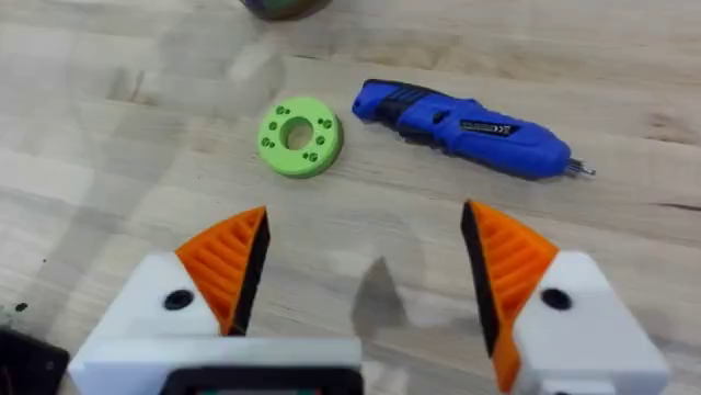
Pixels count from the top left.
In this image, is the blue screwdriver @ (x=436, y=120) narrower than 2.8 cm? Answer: Nope.
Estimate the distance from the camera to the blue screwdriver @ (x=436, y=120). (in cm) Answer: Roughly 37.1 cm.
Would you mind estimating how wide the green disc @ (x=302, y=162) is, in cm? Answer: Roughly 8.4 cm.
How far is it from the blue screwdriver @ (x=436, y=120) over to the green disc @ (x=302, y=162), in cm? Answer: Roughly 13.9 cm.
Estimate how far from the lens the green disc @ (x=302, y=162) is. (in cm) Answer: Roughly 40.8 cm.
